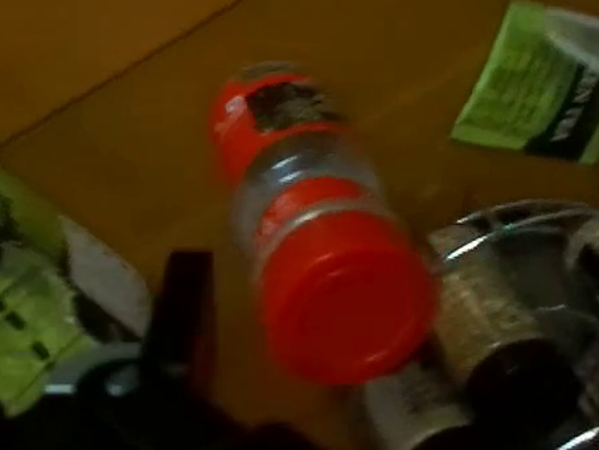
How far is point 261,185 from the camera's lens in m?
0.326

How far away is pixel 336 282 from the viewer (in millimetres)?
282

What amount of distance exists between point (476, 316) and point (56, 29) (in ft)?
0.647

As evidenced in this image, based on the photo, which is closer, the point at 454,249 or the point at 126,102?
the point at 126,102

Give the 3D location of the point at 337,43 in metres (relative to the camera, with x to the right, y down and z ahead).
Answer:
(0.016, -0.074, 0.389)

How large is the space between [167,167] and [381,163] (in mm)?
94

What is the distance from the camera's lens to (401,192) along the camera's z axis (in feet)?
1.429

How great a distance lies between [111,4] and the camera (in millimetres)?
359

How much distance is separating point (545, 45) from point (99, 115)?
0.188 metres

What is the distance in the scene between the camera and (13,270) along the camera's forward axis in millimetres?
364

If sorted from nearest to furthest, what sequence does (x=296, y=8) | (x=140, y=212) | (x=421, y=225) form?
(x=296, y=8) < (x=140, y=212) < (x=421, y=225)

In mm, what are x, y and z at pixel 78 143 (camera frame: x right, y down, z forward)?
(-89, -33, 388)

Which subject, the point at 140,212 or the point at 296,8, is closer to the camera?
the point at 296,8

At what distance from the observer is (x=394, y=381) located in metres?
0.411

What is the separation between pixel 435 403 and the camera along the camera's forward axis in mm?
390

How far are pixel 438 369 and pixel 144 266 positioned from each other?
13.4 centimetres

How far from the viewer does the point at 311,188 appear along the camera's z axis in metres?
0.314

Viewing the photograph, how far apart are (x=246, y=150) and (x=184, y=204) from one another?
0.262 ft

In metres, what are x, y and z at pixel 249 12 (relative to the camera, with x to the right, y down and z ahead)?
(-0.020, -0.083, 0.374)

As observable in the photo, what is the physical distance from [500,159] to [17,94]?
21.1cm

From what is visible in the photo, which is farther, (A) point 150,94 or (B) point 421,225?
(B) point 421,225

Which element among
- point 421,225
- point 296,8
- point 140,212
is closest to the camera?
point 296,8

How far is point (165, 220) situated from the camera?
0.417 metres
